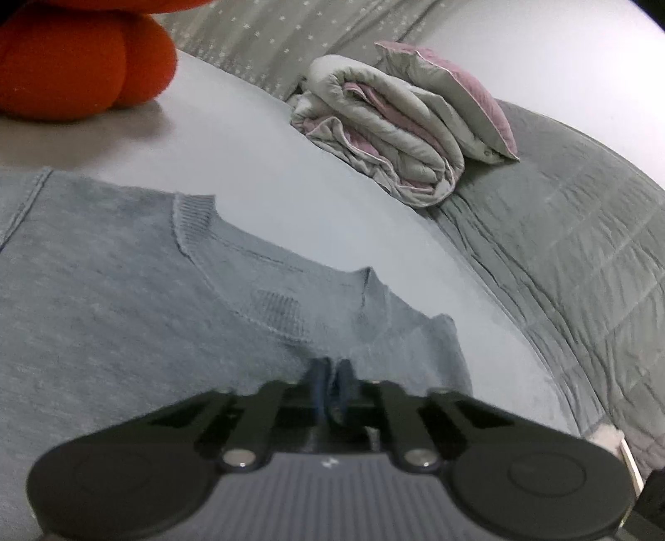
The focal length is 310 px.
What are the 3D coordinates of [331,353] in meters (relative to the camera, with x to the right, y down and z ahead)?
(0.002, 0.029, 0.167)

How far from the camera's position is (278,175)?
1.092ft

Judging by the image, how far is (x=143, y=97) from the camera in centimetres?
22.3

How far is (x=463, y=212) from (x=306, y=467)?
0.943 metres

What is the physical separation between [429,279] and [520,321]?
344mm

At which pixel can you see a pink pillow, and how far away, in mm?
(457, 91), 640 mm

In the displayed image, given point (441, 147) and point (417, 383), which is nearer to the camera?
point (417, 383)

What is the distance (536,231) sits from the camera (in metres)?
0.683

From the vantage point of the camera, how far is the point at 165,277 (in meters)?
0.128

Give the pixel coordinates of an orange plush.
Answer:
[75, 65]

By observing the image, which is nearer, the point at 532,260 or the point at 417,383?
the point at 417,383

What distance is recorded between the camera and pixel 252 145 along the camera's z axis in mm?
364

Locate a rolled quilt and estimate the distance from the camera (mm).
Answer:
[386, 136], 703 mm

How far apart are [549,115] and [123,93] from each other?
1.272 meters

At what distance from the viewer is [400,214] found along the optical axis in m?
0.641

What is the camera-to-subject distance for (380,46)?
90.6 cm

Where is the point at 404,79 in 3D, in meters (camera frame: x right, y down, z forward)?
(0.264, -0.765, 0.888)

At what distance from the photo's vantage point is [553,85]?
799 mm

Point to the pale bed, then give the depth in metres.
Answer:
(256, 157), 0.336 metres

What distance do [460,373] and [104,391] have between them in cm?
22.9

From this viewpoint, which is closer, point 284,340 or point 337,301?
point 284,340
